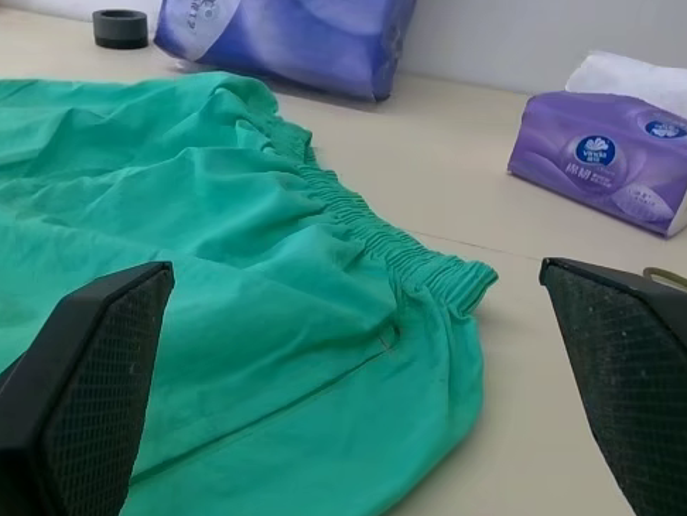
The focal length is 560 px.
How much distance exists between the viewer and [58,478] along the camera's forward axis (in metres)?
0.059

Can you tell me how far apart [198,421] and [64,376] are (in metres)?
0.115

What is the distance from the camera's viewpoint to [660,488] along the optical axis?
2.96 inches

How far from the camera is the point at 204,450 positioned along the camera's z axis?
164 mm

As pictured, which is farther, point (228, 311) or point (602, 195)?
point (602, 195)

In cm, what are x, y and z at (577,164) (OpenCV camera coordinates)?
(15.1, -6.1, 36.9)

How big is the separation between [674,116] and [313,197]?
0.782 ft

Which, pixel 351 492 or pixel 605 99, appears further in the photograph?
pixel 605 99

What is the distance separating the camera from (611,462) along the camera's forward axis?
8.7 centimetres

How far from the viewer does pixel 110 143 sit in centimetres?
34.7

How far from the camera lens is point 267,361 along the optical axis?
195mm

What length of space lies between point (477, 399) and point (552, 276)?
116mm

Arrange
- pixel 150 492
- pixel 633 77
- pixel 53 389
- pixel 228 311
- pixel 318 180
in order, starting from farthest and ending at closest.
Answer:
pixel 633 77 > pixel 318 180 > pixel 228 311 > pixel 150 492 > pixel 53 389

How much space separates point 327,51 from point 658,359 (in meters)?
0.431

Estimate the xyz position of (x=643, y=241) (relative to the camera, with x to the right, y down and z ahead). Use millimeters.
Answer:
(183, -11, 354)

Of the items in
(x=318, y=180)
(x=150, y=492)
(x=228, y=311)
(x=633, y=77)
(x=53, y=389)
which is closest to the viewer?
(x=53, y=389)

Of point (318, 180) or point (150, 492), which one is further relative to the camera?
point (318, 180)

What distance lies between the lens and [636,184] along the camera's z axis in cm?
35.0

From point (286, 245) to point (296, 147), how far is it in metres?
0.128

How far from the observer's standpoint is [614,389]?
8.5 centimetres

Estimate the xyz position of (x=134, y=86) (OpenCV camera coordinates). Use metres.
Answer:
(-0.149, -0.123, 0.382)

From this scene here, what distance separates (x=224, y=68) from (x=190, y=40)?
0.039 metres

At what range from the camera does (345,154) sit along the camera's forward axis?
0.405 m
